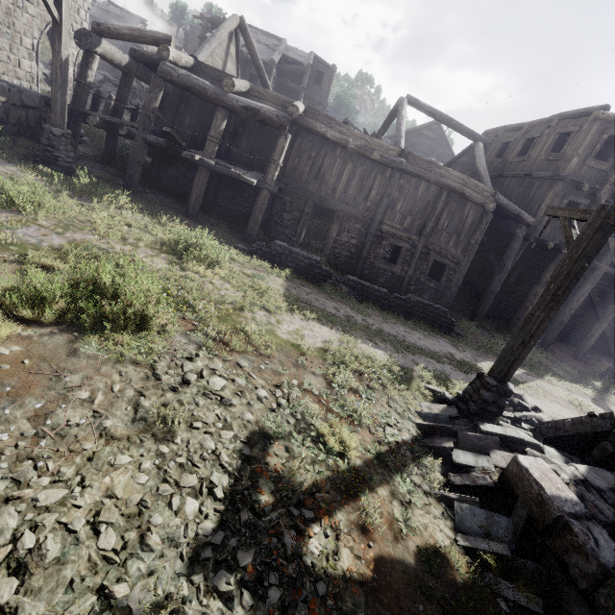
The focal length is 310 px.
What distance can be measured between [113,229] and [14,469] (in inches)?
239

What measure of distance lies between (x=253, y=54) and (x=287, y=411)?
1879 cm

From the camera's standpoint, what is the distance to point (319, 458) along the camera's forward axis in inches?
163

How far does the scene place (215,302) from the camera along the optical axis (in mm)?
6727

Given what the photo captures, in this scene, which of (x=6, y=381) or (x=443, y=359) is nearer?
(x=6, y=381)

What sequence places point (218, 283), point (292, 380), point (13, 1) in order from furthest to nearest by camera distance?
point (13, 1) > point (218, 283) > point (292, 380)

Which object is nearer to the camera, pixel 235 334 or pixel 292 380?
pixel 292 380

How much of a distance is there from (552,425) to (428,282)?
9315 mm

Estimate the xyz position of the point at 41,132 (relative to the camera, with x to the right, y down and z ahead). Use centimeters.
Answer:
(-1050, -693, 1215)

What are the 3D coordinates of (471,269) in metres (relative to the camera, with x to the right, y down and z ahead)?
(11.43, -2.65, 21.45)

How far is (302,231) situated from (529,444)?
37.1 feet

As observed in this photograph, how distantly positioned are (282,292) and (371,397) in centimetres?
396

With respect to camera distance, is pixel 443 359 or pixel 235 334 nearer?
pixel 235 334

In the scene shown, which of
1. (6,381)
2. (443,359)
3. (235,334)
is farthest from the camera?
(443,359)

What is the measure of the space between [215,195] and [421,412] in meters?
12.0

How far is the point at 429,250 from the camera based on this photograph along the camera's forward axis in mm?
14688

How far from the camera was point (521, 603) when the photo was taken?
357cm

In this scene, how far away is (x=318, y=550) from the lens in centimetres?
319

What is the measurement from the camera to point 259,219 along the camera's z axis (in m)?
11.9

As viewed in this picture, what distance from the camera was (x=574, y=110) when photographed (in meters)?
14.4

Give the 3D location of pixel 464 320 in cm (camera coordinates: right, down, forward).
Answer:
(747, 62, 1462)

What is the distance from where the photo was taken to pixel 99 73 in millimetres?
24766

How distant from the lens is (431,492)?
4.58m
